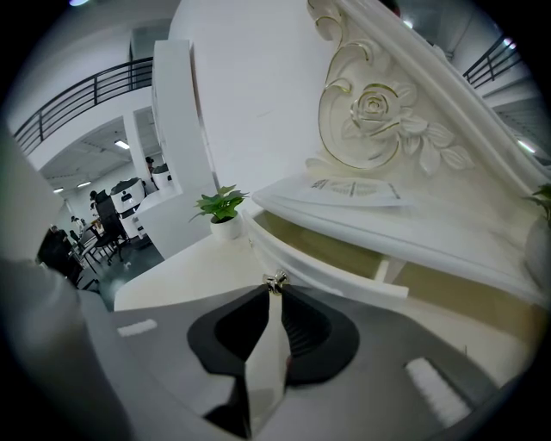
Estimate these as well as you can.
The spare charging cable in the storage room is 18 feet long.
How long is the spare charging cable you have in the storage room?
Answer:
The spare charging cable is 18 feet long.
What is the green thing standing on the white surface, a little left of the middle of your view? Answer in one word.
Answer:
Plant
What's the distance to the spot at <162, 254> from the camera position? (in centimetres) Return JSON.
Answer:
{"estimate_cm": 75.6}
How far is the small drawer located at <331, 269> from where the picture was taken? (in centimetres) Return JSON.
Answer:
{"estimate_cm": 8.7}
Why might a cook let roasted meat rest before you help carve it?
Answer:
Resting lets the juices settle back through the meat, so less runs out when it is carved.
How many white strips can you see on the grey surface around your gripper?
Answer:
Two white strips
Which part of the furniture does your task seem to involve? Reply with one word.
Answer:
Drawer
